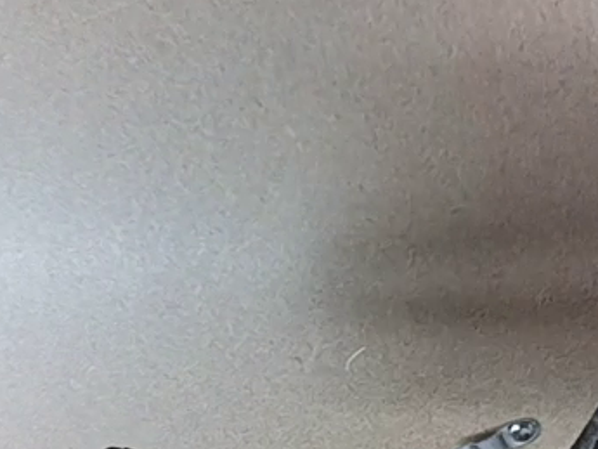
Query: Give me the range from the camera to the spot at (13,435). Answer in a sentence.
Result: From the lens, the spot at (13,435) is about 19.3 cm away.
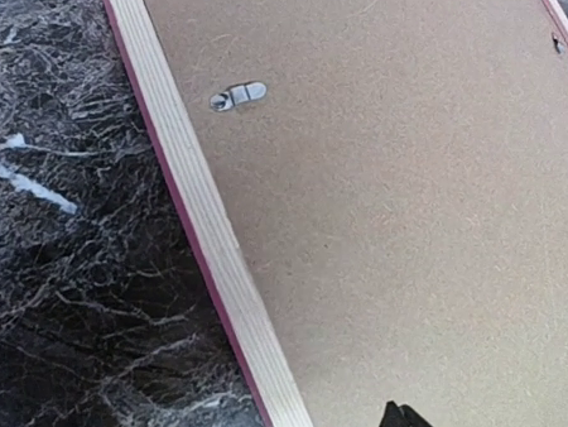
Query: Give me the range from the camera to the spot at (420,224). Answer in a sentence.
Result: From the lens, the spot at (420,224) is about 19.2 cm away.
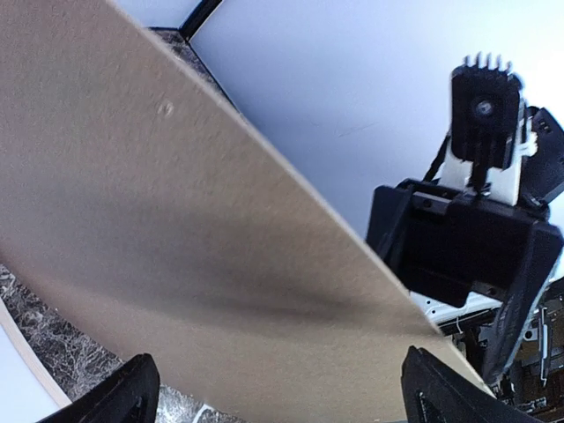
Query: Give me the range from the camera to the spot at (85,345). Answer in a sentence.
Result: From the lens, the spot at (85,345) is about 25.2 cm away.
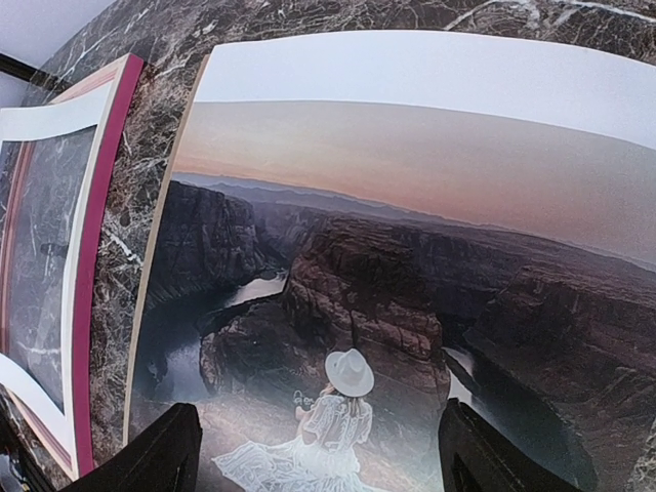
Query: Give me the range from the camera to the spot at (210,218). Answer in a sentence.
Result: From the lens, the spot at (210,218) is about 20.3 cm away.
